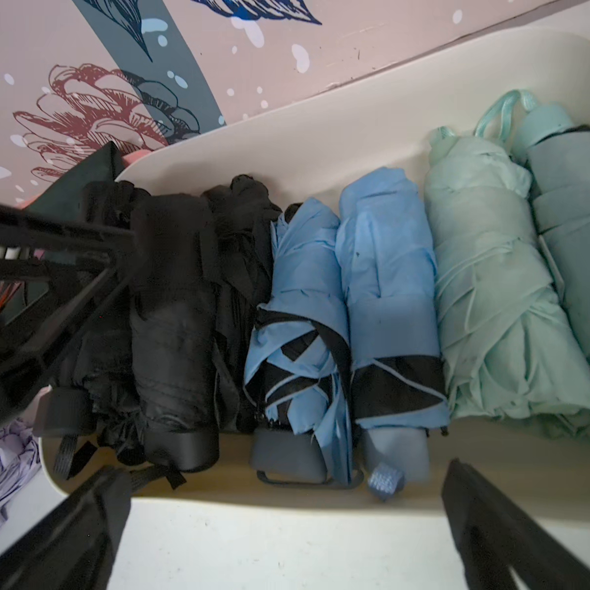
Looking down from my wrist, is the blue umbrella seen at <384, 236> off to my left? Return JSON.
=> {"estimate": false}
What's the z-distance of the blue umbrella seen at <384, 236> from the camera, in mm? Roughly is fine. Return JSON.
=> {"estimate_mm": 187}
Homework: given the wrist camera view, must the robot's hand move up or down to point directly at the blue umbrella seen at <384, 236>? Return JSON.
=> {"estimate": "up"}
